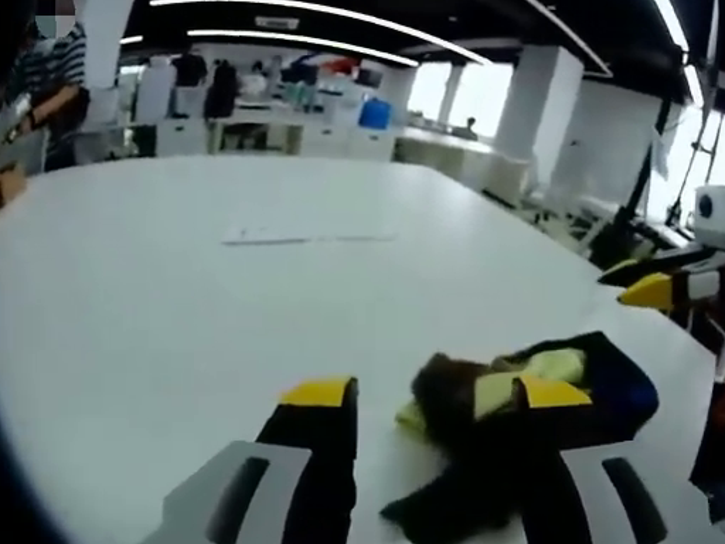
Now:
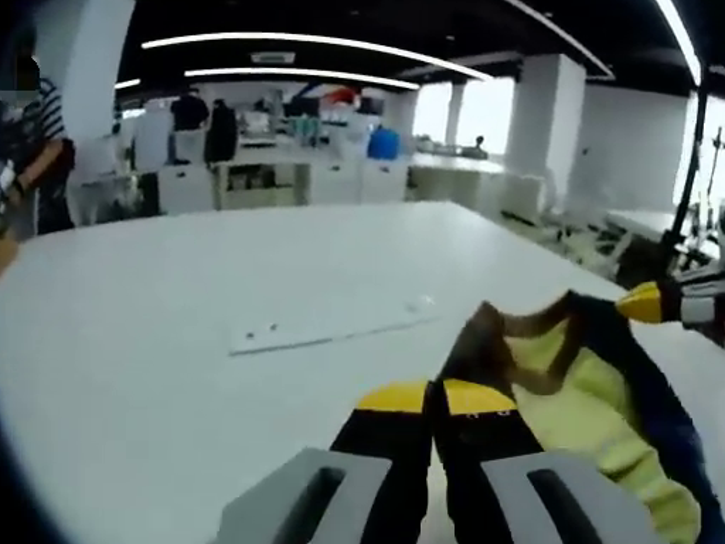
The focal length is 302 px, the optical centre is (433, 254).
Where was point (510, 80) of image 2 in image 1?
[509, 67]
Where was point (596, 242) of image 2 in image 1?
[570, 228]
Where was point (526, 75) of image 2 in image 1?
[523, 64]
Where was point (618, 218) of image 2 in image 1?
[594, 207]
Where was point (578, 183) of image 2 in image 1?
[562, 172]
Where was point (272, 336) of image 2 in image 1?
[261, 234]
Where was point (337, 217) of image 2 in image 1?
[324, 166]
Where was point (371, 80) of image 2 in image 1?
[371, 53]
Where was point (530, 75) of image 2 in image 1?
[527, 64]
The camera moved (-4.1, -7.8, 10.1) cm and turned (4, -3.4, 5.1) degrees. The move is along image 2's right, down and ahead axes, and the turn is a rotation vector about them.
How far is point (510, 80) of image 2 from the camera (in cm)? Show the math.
Same point in image 1: (509, 67)
Lens distortion: too large to triangulate
Depth by eye ≈ 462.3 cm
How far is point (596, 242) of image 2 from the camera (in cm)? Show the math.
Same point in image 1: (570, 228)
Lens distortion: too large to triangulate
Depth by eye ≈ 230.3 cm
